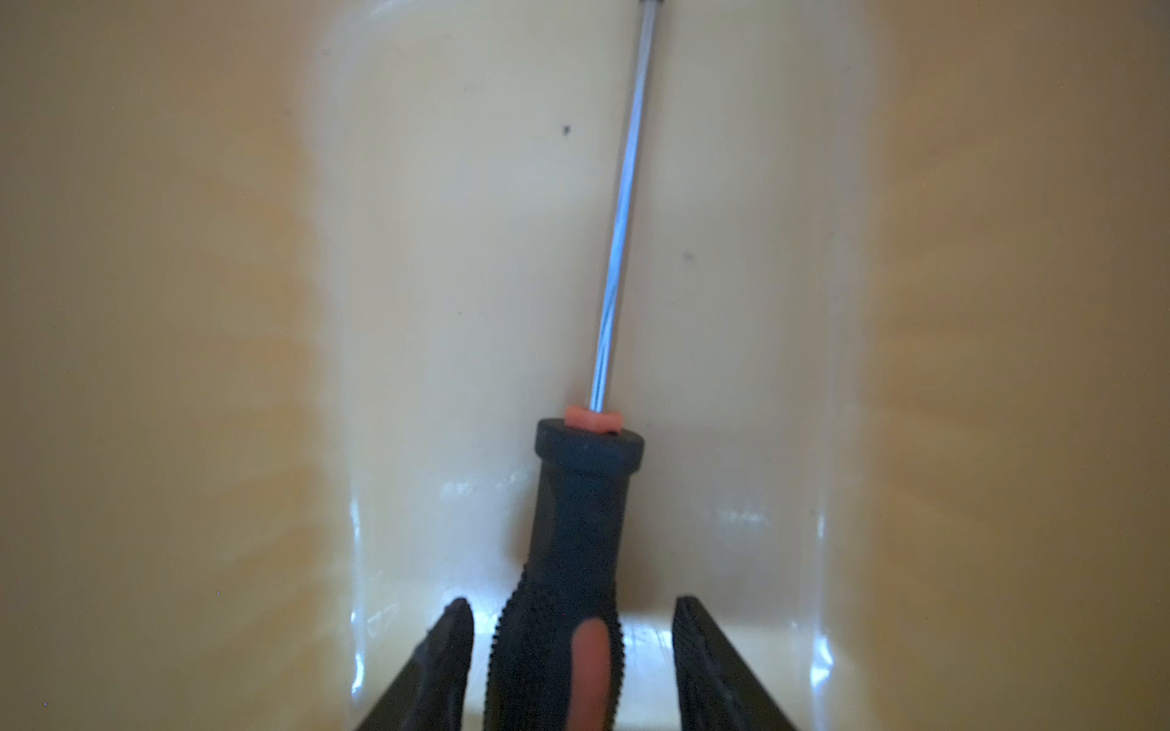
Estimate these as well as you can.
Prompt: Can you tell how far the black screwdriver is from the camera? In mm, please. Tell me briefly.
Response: Close to 94 mm.

